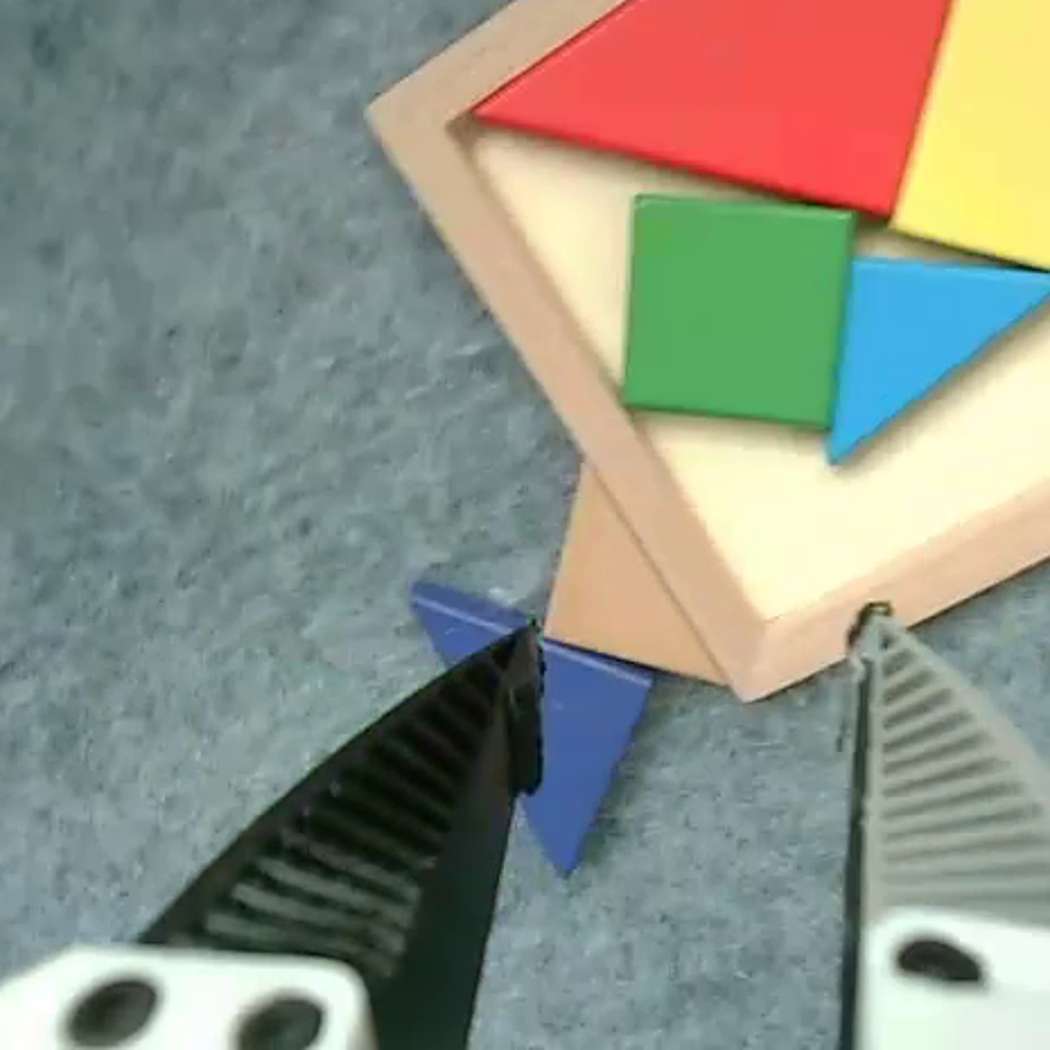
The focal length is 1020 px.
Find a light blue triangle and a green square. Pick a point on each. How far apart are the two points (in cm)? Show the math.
Light blue triangle: at (922, 317), depth ≈ 16.3 cm
Green square: at (737, 283), depth ≈ 16.4 cm
Gap in the image plane ≈ 3.0 cm
Depth gap = 16.4 - 16.3 = 0.1 cm
Straight-line distance = sqrt(gap in the image plane^2 + depth gap^2) = sqrt(3.0^2 + 0.1^2) = 3.0 cm
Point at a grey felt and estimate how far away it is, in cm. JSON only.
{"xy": [199, 394], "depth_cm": 18.8}
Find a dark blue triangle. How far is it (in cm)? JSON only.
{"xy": [595, 694], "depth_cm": 18.6}
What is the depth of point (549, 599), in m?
0.192
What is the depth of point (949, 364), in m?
0.164
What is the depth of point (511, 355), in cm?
18.1
